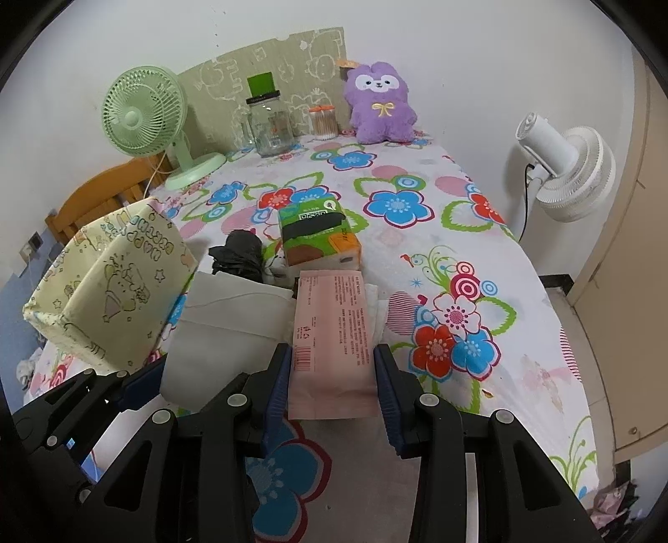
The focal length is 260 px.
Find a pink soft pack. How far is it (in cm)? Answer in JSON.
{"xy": [332, 334], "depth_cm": 12.3}
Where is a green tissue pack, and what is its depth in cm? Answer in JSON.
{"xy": [320, 234], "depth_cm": 18.7}
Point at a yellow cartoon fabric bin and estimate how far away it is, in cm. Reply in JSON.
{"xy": [113, 288], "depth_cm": 15.2}
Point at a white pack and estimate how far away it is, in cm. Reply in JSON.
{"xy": [230, 326], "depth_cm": 13.9}
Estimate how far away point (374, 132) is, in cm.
43.0
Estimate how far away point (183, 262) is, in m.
0.243
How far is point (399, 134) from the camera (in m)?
0.427
